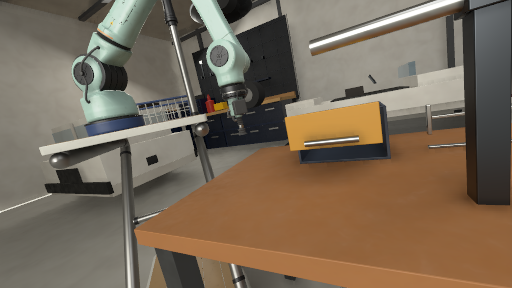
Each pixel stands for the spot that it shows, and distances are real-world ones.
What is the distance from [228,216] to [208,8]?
53.8 cm

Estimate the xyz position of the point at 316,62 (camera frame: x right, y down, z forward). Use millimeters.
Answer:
(1794, -2417, 6090)

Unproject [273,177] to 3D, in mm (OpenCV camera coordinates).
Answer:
(53, 101, 621)

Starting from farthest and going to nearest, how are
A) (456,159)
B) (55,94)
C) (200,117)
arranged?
(55,94) → (200,117) → (456,159)

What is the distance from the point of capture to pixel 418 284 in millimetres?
230

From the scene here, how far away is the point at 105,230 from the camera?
2224 millimetres

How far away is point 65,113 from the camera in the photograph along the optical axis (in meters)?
5.08

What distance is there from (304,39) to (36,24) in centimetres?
668.0

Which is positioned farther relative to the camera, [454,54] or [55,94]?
[55,94]

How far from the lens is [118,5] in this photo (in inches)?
23.32

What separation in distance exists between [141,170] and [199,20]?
3714 mm

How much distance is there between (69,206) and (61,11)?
4.91 meters

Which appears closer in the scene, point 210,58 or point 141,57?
point 210,58

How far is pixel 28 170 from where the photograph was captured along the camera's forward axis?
4432 mm

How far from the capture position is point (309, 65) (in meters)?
6.19

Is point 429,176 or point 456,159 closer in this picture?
point 429,176

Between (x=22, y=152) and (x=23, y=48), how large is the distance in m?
2.31

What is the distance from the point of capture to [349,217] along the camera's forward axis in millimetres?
353

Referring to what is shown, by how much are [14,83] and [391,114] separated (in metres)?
7.23

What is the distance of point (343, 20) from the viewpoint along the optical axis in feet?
18.20

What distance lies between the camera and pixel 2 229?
2.95 meters

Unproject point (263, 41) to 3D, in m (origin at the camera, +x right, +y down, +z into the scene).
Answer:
(0.220, -3.010, 6.031)

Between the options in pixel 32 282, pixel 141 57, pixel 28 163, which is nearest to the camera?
pixel 32 282
